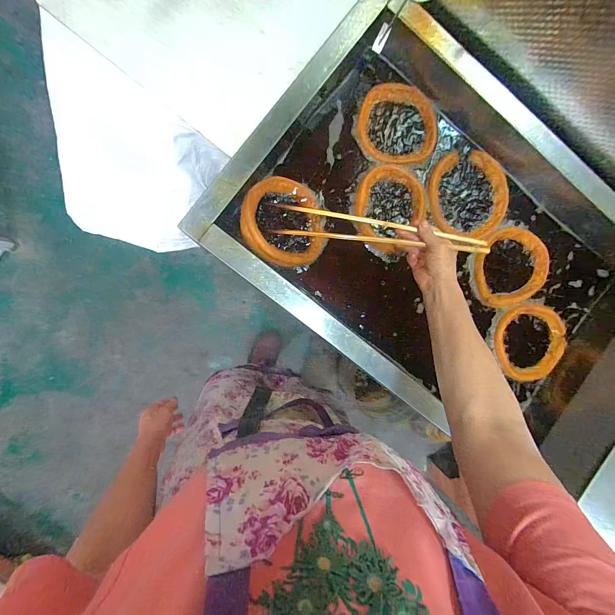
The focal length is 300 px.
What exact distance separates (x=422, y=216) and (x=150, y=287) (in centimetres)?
112.5

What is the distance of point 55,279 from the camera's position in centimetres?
123.9

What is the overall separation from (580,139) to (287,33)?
606 mm

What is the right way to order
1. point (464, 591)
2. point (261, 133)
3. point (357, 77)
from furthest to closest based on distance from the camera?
point (357, 77), point (261, 133), point (464, 591)

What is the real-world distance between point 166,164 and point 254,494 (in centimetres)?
79.5

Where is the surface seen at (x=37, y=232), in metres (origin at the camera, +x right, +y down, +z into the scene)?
(-1.116, -0.310, 1.236)

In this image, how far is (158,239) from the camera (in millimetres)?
874

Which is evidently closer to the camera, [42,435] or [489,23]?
[489,23]

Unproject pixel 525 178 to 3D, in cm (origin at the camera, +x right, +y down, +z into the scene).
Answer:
(47.1, -27.7, 64.4)

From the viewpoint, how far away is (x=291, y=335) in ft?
4.438

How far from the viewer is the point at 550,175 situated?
0.617 m

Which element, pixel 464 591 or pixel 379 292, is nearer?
pixel 464 591

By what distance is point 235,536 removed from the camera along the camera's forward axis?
0.201 metres

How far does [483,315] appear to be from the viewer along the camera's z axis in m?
0.651

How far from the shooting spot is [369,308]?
635mm

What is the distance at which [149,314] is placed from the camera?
4.230 ft

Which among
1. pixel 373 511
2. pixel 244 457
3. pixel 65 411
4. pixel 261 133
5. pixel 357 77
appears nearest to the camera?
pixel 373 511

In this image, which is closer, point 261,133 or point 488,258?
point 261,133

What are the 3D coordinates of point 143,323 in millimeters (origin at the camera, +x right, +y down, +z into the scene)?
(-708, 69, 1288)

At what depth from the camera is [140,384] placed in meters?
1.297

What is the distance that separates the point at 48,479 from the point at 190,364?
2.585 ft

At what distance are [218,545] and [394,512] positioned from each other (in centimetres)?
12.9

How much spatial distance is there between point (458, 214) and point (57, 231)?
58.57 inches
